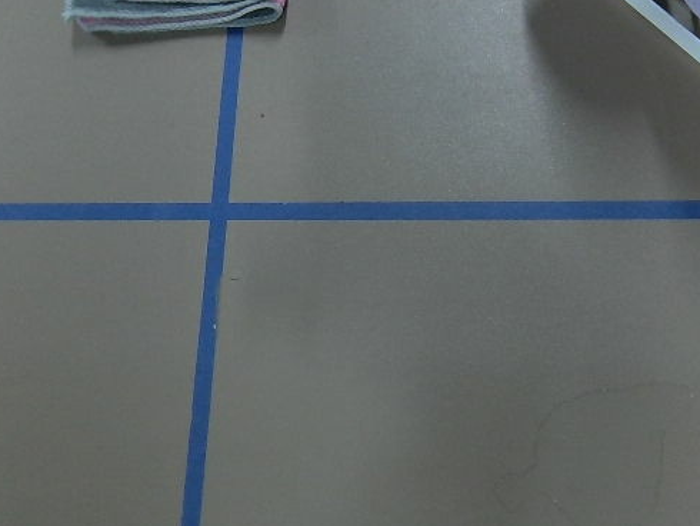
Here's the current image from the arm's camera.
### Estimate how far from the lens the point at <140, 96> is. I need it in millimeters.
397 mm

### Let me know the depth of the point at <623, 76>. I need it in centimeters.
35.1 cm

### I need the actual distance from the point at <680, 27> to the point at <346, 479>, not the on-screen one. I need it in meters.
0.295 m

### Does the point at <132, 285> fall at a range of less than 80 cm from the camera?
yes

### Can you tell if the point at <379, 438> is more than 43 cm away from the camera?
no

